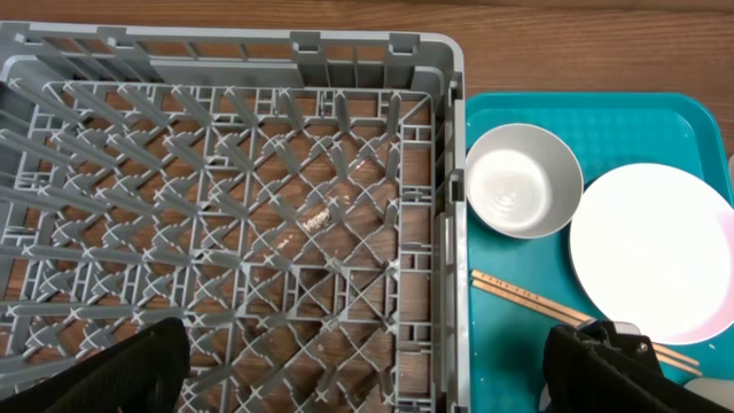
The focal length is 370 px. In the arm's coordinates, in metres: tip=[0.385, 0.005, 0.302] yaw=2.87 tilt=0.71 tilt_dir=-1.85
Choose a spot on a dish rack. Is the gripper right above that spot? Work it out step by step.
Dish rack: at (229, 230)
Going straight down, the gripper lands at: (365, 313)
Gap right in the image ≈ -0.145 m
Gap up in the image ≈ 0.084 m
Image right, in the arm's axes = (cos(yaw), sin(yaw)) = (cos(2.87), sin(2.87)) = (-0.963, 0.268)
Image up, in the arm's axes = (-sin(yaw), cos(yaw)) = (-0.268, -0.963)
Move = gap right × image right + gap up × image up = -0.145 × (-0.963, 0.268) + 0.084 × (-0.268, -0.963) = (0.117, -0.120) m
New position = tip + move = (0.385, 0.005) + (0.117, -0.120) = (0.502, -0.115) m
Distance to move = √(0.117² + (-0.120)²) = 0.168 m
Lined up (within 0.02 m)? 0.168 ≥ 0.02, so no
